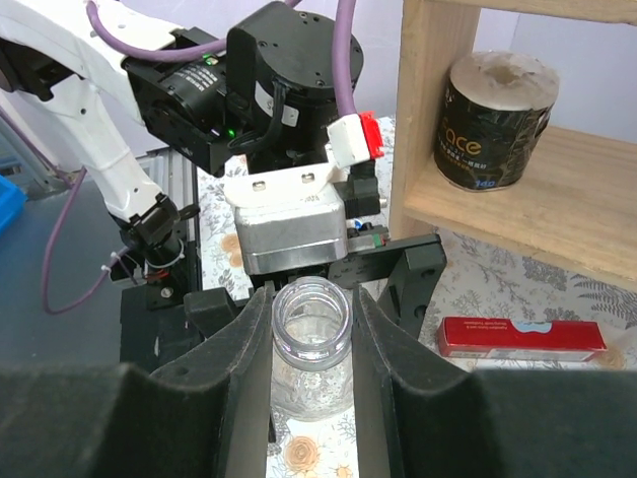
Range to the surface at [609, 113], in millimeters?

718 mm

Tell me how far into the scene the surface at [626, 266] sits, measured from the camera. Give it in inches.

13.8 in

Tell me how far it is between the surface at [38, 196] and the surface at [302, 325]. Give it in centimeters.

89.9 cm

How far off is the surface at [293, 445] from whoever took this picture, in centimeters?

48.0 cm

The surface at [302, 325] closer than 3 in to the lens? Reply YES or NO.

NO

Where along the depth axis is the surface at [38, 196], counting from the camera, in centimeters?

82.7 cm

